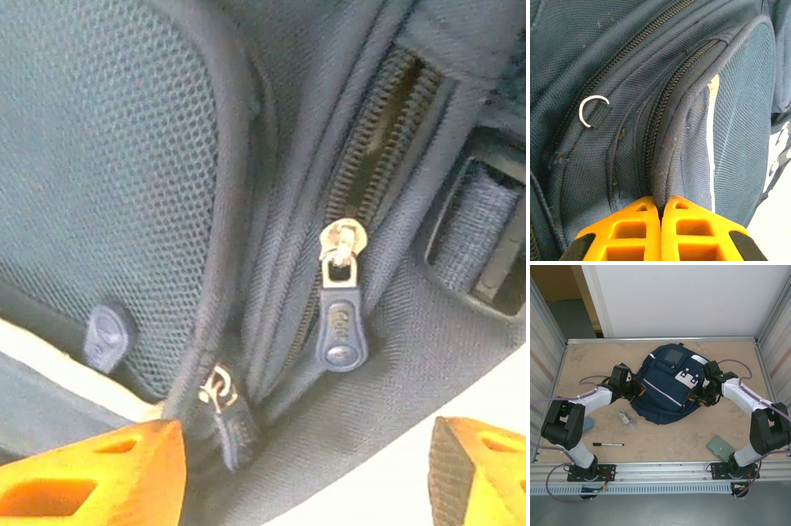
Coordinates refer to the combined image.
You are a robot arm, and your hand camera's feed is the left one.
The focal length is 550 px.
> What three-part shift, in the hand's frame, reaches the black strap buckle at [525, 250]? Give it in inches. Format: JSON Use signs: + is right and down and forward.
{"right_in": 1.7, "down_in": -0.9, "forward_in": 1.1}
